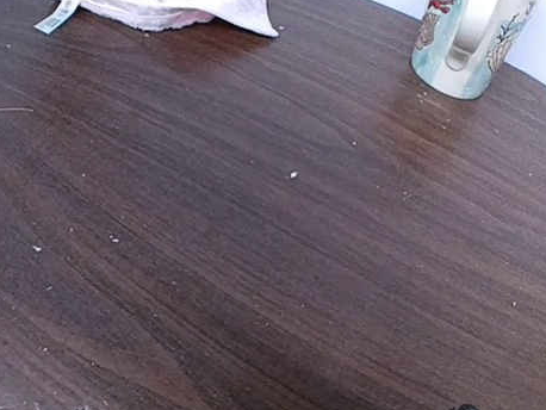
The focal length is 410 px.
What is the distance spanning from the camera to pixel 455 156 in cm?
27.7

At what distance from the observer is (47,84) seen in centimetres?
28.3

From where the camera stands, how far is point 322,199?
0.240m

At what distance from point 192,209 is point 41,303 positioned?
0.328 feet

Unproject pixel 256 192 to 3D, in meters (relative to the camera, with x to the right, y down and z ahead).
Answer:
(-0.009, -0.007, 0.238)

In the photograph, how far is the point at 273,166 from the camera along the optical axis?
252mm

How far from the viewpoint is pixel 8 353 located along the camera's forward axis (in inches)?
6.49

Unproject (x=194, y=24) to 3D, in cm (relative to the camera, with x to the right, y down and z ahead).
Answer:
(-7.2, -16.7, 34.5)

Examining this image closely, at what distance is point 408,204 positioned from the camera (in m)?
0.246

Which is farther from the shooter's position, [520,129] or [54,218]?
[520,129]

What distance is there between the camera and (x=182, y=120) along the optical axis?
26.8 cm

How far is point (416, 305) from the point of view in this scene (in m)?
0.205

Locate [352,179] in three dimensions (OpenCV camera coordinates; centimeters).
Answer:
(5.0, -1.6, 25.2)

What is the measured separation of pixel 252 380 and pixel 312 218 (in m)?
0.098

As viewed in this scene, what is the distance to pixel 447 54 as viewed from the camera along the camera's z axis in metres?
0.290

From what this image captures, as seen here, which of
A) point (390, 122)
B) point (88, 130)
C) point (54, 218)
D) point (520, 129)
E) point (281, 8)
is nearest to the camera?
point (54, 218)

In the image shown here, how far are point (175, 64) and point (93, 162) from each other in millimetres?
113

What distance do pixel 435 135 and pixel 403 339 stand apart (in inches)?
6.44

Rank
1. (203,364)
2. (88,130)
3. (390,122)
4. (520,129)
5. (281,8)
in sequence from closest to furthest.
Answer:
(203,364) → (88,130) → (390,122) → (520,129) → (281,8)

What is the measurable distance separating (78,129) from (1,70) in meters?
0.132

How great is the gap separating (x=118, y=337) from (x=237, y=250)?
7.7 centimetres

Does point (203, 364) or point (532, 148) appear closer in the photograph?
point (203, 364)

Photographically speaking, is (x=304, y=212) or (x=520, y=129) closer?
(x=304, y=212)
